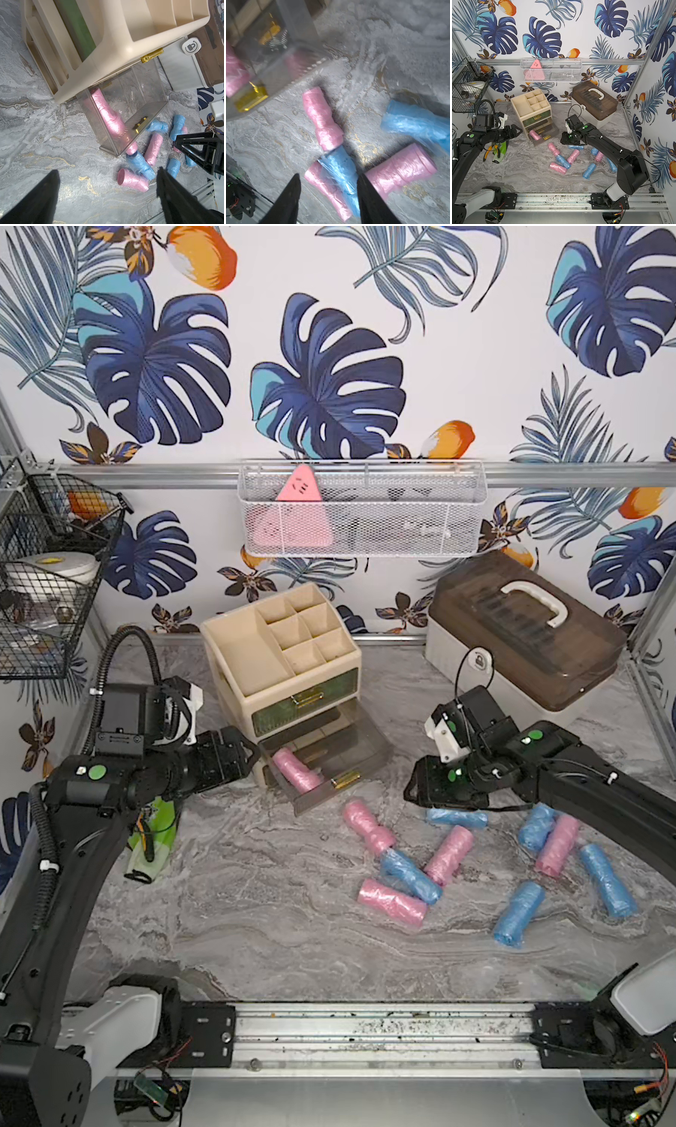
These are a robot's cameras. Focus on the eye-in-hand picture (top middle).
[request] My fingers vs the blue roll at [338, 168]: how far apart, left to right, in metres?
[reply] Right 0.013 metres
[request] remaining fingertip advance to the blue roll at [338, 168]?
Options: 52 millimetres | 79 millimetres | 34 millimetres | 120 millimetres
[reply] 79 millimetres
